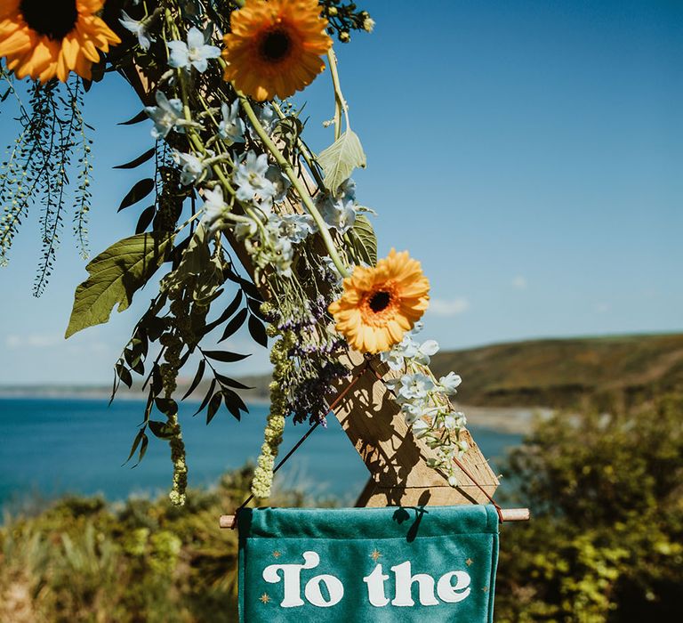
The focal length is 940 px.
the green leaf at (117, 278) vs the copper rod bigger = the copper rod
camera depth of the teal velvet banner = 909 mm
